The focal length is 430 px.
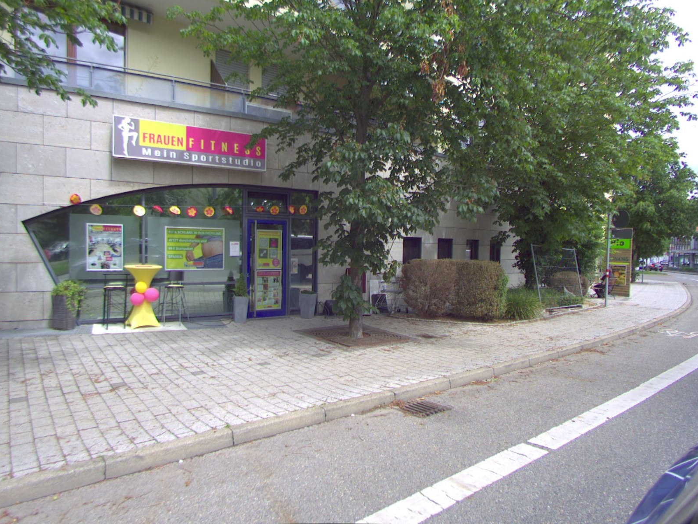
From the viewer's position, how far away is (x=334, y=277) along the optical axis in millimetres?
10696

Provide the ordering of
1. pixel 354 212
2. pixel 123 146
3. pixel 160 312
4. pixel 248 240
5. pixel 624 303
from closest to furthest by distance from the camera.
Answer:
pixel 354 212 → pixel 123 146 → pixel 160 312 → pixel 248 240 → pixel 624 303

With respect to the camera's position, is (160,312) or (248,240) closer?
(160,312)

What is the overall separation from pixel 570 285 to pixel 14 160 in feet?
56.5

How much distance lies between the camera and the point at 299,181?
10002 mm

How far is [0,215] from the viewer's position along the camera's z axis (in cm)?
731

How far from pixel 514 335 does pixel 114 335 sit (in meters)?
7.53

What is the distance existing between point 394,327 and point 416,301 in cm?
149

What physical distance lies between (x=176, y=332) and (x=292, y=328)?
85.8 inches

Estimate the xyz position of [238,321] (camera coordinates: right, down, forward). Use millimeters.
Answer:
(-2317, 1206, 9031)

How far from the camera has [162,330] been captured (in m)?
7.76

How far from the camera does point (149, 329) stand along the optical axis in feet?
25.7

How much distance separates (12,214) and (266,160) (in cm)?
478

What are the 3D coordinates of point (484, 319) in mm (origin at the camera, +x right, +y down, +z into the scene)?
(3227, 1338, 10559)

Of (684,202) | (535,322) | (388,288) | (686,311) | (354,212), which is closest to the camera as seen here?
(354,212)

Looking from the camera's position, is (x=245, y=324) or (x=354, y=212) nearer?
(x=354, y=212)

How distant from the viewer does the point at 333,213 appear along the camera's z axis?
281 inches

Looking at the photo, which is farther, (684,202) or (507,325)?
(684,202)

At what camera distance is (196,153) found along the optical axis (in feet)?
28.2

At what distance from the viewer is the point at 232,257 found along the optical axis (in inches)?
371

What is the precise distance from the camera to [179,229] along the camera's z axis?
885 cm

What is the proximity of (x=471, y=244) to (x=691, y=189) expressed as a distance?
23225 millimetres

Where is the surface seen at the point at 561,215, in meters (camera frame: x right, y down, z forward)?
(6.18, -1.31, 12.89)
